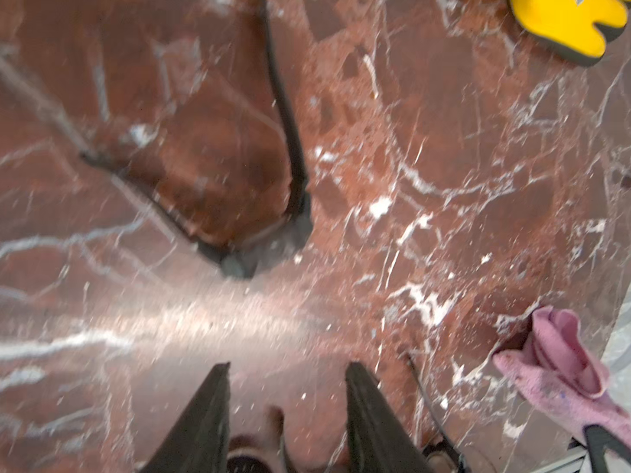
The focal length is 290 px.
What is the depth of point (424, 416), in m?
0.317
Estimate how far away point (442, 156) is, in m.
0.248
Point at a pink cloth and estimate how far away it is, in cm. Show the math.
Position in the image: (561, 378)
Edge pixels: (547, 416), (602, 363)
Apparent size = √((602 − 547)² + (416 − 363)²) = 76 px
Real size ≈ 7.9 cm
Distance = focal length × real size ÷ apparent size = 290 × 7.9 ÷ 76 = 30.1 cm
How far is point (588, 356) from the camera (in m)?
0.323
